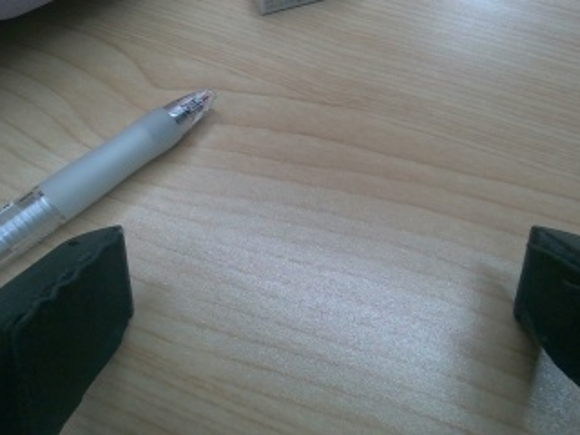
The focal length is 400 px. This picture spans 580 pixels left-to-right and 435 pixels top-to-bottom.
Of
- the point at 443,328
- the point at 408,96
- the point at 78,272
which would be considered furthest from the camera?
the point at 408,96

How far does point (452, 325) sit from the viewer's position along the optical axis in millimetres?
96

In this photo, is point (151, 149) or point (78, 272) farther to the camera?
point (151, 149)

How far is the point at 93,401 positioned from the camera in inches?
3.45

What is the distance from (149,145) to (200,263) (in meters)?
0.036

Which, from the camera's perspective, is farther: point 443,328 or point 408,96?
point 408,96

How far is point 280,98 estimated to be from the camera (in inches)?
4.98

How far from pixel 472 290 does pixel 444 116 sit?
2.19 inches

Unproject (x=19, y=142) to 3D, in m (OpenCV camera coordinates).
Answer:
(-0.083, -0.023, 0.119)

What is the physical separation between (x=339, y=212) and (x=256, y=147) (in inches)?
1.27

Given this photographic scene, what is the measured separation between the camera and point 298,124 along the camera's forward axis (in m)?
0.122

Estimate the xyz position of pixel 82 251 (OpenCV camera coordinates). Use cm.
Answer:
(-3.8, 0.6, 7.1)

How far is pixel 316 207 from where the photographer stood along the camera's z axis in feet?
0.358

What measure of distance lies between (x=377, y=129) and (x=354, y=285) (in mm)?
50

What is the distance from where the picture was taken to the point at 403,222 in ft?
0.353

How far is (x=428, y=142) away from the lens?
11.9cm

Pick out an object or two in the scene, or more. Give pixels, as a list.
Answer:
- clear pen (57,191)

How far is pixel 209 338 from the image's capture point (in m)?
0.094
